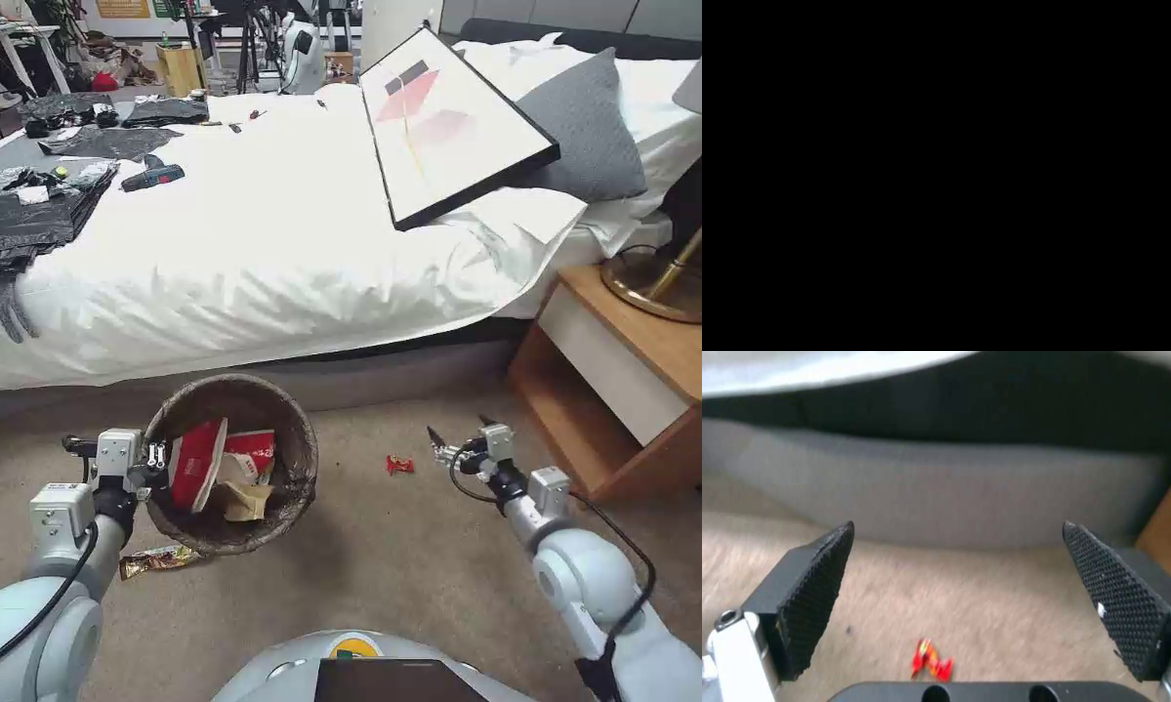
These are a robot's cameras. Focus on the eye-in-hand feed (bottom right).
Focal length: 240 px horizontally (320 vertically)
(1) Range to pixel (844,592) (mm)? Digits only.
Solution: 498
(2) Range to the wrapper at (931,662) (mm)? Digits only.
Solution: 426
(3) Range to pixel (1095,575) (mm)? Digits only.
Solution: 94
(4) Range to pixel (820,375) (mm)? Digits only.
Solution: 280
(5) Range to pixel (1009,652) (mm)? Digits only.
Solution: 435
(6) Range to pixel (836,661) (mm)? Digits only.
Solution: 424
